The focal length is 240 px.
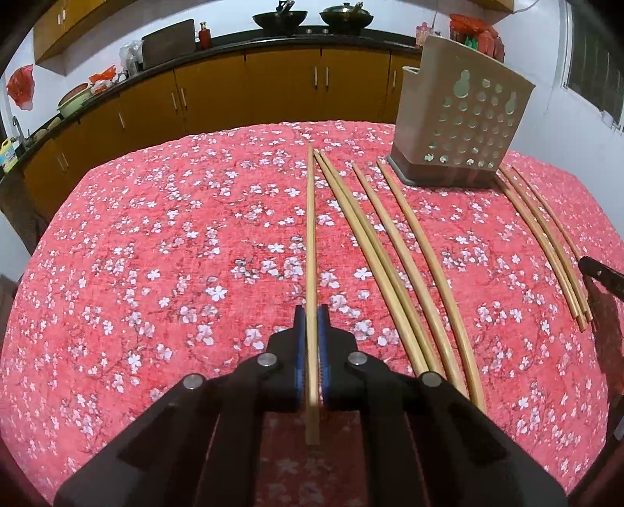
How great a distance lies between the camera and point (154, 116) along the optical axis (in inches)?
38.06

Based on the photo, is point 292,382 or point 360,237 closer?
point 292,382

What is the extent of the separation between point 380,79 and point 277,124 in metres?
1.149

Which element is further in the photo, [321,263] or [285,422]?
[321,263]

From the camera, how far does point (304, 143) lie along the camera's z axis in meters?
0.260

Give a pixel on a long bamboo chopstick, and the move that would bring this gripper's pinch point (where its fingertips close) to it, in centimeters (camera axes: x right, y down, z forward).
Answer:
(310, 242), offset (0.0, -4.3, 2.7)

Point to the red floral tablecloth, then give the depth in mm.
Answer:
(156,254), 159 mm

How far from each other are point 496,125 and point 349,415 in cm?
26.5

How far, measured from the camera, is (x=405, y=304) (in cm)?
13.3

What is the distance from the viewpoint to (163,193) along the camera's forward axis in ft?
0.683

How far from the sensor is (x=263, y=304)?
136 mm

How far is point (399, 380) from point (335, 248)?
0.105 meters

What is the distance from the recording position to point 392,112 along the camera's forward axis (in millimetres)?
1192

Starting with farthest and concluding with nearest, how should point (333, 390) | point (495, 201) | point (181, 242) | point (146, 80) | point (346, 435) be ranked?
point (146, 80), point (495, 201), point (181, 242), point (346, 435), point (333, 390)

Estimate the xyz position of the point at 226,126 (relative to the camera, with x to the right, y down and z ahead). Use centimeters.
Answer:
(-46.9, -71.0, 114.3)

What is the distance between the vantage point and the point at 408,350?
11.6 centimetres

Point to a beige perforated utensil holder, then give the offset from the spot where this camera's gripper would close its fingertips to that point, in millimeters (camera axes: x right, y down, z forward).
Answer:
[464, 117], offset (133, -153, 20)

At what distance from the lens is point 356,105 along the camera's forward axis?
3.768 feet

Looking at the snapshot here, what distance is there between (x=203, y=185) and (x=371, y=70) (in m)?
1.269

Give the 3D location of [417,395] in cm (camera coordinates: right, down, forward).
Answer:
(3.5, 4.7, 6.4)
